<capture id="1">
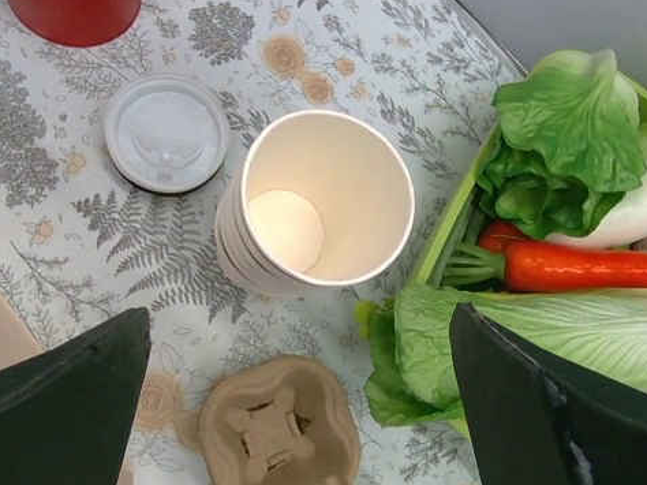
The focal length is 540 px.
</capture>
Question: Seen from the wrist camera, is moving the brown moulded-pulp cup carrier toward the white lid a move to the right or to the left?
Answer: Left

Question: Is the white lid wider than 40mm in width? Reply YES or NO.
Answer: YES

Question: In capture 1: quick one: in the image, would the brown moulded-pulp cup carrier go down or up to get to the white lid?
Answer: Up

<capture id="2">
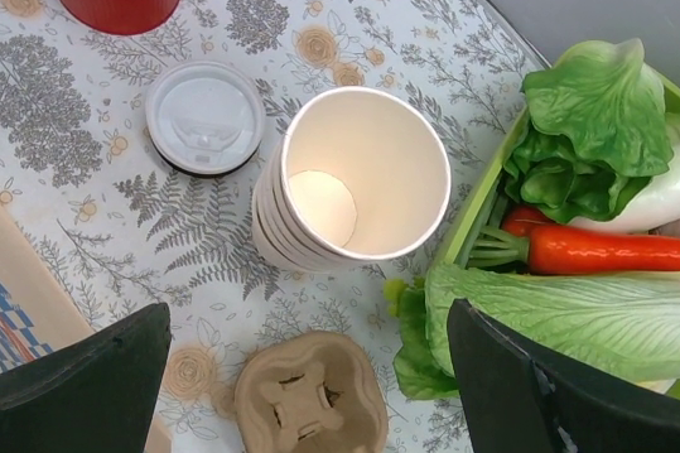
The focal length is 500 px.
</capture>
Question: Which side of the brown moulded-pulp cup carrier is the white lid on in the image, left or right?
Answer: Left

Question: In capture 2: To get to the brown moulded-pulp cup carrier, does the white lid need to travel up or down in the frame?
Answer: Down

